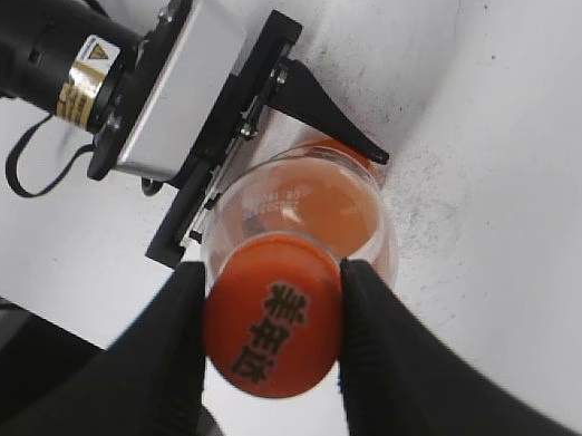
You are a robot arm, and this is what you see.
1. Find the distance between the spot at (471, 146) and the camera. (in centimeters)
32.9 centimeters
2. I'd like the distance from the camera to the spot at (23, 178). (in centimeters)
36.0 centimeters
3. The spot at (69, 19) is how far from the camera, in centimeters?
24.6 centimeters
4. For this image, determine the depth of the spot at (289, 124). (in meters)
0.335 meters
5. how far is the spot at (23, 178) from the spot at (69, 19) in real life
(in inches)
6.0 inches
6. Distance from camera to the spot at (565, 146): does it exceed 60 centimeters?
no
